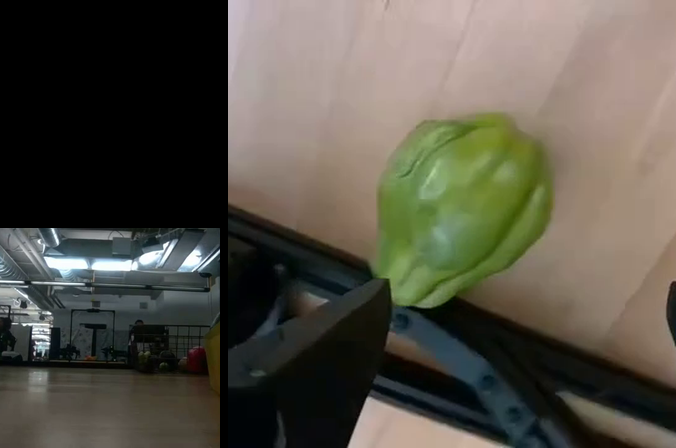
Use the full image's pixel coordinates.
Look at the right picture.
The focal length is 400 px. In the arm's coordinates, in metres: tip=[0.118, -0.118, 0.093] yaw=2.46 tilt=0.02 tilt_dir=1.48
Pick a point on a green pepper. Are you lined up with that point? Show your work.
Green pepper: pixel (464, 206)
Spot straight below the gripper: (503, 227)
Gap right in the picture ≈ -0.016 m
Gap up in the picture ≈ 0.008 m
Picture right, in the arm's axes = (cos(yaw), sin(yaw)) = (cos(2.46), sin(2.46)) = (-0.777, 0.630)
Picture up, in the arm's axes = (-sin(yaw), cos(yaw)) = (-0.630, -0.777)
Move = gap right × picture right + gap up × picture up = -0.016 × (-0.777, 0.630) + 0.008 × (-0.630, -0.777) = (0.007, -0.016) m
Target = tip + move = (0.118, -0.118) + (0.007, -0.016) = (0.125, -0.134) m
Distance to move = √(0.007² + (-0.016)²) = 0.017 m
Lined up (within 0.02 m)? 0.017 < 0.02, so yes
